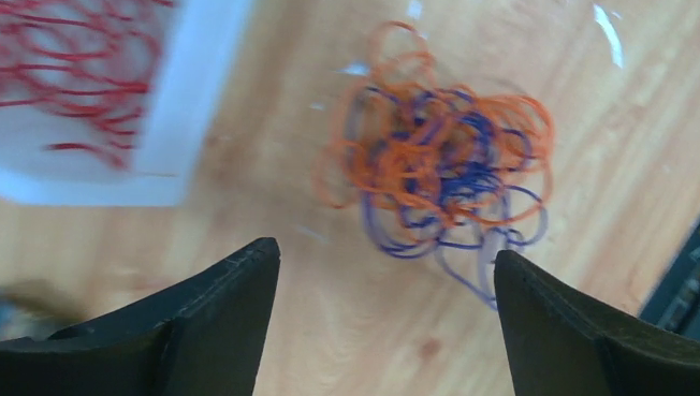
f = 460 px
[INFO] measured depth of the spot at pixel [38, 82] (cm): 23.4
[INFO] deeper of the spot at pixel [239, 282] and the spot at pixel [471, 386]: spot at pixel [471, 386]
[INFO] the spot at pixel [408, 86] z-depth (cm): 24.4
[INFO] deeper object, the spot at pixel [392, 39] vs the spot at pixel [71, 338]: spot at pixel [392, 39]
[INFO] camera range to the spot at pixel [326, 111] (cm): 24.7
[INFO] distance between the spot at pixel [326, 111] and the spot at pixel [392, 39] (cm): 5.0
